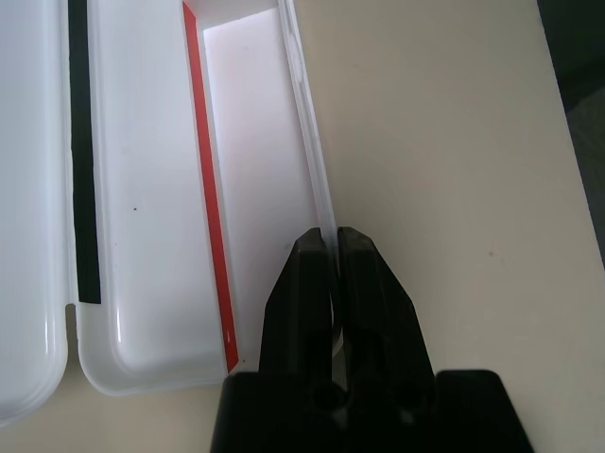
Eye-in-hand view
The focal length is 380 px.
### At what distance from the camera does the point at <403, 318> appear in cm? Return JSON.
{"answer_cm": 8.0}

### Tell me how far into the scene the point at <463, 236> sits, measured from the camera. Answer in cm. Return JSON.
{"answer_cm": 11.6}

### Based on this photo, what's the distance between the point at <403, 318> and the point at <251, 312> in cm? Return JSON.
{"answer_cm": 5.8}

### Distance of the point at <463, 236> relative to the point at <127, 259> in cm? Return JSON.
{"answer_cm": 11.5}

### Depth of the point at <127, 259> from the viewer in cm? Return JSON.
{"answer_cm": 13.2}

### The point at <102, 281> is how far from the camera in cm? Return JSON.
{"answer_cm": 13.1}

